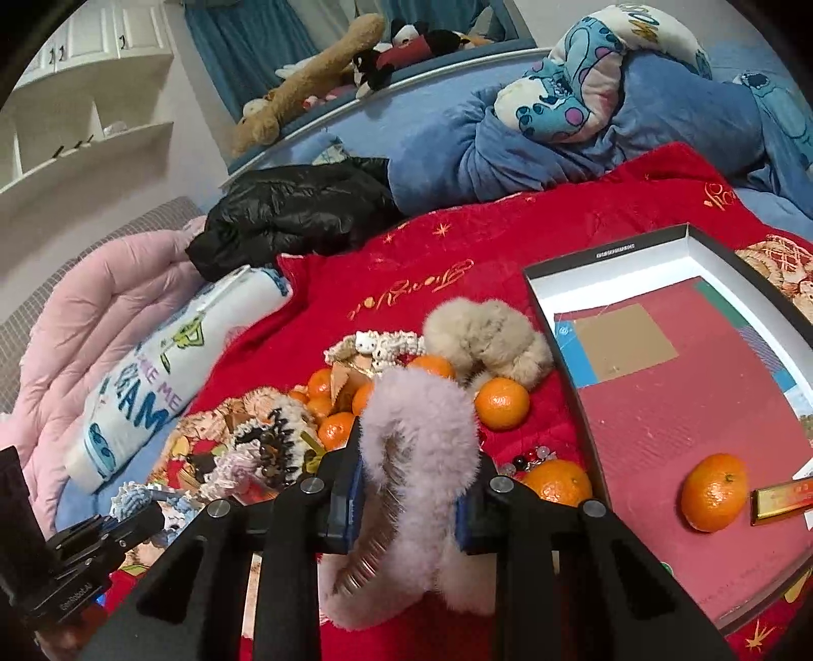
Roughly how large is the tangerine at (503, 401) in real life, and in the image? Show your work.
Real size ≈ 3.6 cm
Endpoints: (486, 427), (516, 382)
Apparent size = √((516 − 486)² + (427 − 382)²) = 54 px
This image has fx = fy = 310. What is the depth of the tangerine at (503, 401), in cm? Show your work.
Depth = focal length × real size ÷ apparent size = 310 × 3.6 ÷ 54 = 20.7 cm
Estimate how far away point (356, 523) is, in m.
0.073
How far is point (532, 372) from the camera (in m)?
0.201
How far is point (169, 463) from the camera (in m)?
0.278
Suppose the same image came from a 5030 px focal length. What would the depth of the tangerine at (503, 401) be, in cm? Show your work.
Depth = focal length × real size ÷ apparent size = 5030 × 3.6 ÷ 54 = 335.3 cm
